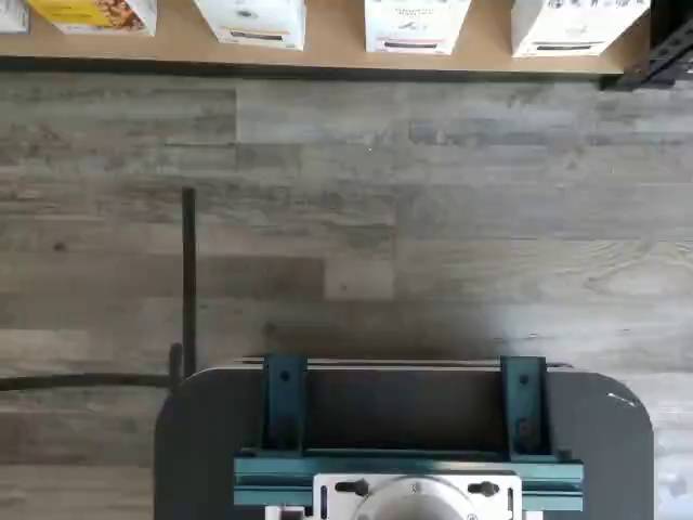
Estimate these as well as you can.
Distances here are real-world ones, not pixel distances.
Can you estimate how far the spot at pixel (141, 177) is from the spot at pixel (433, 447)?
Estimated: 62.0 cm.

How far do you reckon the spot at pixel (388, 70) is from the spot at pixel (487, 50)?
Approximately 14.2 cm.

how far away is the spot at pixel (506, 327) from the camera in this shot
Approximately 98.1 cm.

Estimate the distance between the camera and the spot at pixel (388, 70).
Roughly 94.0 cm from the viewpoint.

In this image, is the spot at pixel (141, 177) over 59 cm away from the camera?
Yes

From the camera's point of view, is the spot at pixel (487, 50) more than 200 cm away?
No

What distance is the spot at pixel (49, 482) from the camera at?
Somewhere near 99.6 cm.

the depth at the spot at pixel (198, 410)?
About 66.5 cm from the camera.

